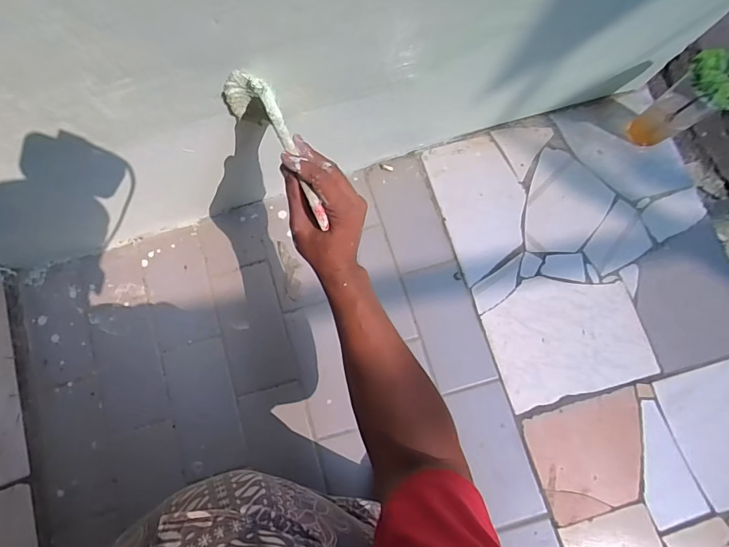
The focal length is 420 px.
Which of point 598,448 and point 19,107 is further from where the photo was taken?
point 598,448

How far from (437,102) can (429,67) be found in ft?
0.299

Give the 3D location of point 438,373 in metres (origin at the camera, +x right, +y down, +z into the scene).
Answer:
(0.114, 0.159, 0.694)

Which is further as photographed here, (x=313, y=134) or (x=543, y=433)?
(x=543, y=433)

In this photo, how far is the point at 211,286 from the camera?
674mm

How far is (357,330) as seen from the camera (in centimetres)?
44.8

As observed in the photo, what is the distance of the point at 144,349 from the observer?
642mm

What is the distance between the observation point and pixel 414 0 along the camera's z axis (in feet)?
1.379

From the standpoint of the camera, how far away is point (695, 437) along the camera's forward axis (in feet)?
2.265

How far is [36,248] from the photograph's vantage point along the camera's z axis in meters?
0.629

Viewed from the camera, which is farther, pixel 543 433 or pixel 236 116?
pixel 543 433

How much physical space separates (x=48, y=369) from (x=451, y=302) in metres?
0.653

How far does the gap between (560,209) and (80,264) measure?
815 millimetres

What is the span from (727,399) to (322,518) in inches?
26.81

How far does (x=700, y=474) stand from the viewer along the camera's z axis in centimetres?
67.7

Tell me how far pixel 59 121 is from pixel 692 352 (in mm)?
915

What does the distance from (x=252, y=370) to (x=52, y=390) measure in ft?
1.023

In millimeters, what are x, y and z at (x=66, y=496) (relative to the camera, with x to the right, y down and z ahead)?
(-443, 331, 581)

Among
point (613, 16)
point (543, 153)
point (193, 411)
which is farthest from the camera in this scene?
point (543, 153)

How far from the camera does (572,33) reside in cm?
57.3

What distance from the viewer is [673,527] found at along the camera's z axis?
677 millimetres

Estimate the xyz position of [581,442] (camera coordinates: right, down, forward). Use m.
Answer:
(0.321, 0.254, 0.678)

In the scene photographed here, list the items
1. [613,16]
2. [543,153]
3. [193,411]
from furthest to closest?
[543,153] > [193,411] > [613,16]
